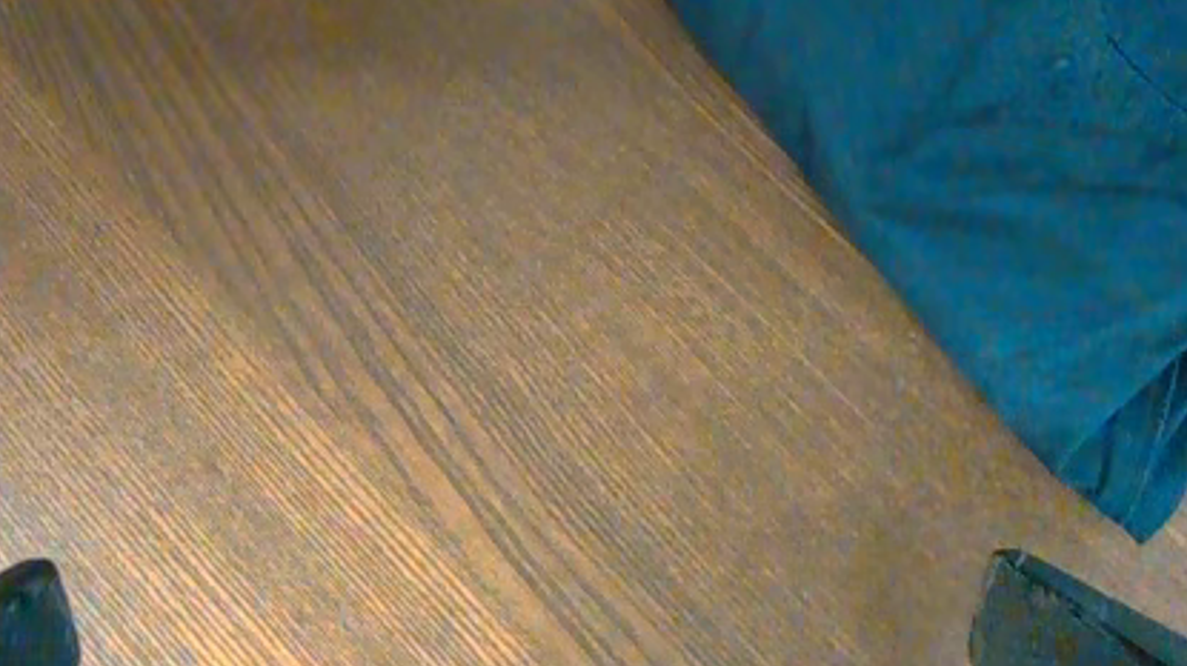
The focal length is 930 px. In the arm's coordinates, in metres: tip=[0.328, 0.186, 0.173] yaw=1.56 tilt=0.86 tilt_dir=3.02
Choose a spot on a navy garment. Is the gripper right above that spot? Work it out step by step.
Navy garment: pixel (1096, 107)
Where the gripper would land: (441, 646)
Error right in the picture: about 0.217 m
Error up in the picture: about 0.176 m
Picture right, in the arm's axes = (cos(yaw), sin(yaw)) = (cos(1.56), sin(1.56)) = (0.011, 1.000)
Picture up, in the arm's axes = (-sin(yaw), cos(yaw)) = (-1.000, 0.011)
Move = error right * picture right + error up * picture up = 0.217 * (0.011, 1.000) + 0.176 * (-1.000, 0.011) = (-0.174, 0.219) m
Target = tip + move = (0.328, 0.186) + (-0.174, 0.219) = (0.154, 0.405) m
Length of the move = sqrt((-0.174)^2 + 0.219^2) = 0.280 m
Lined up (within 0.02 m)? 0.280 >= 0.02, so no
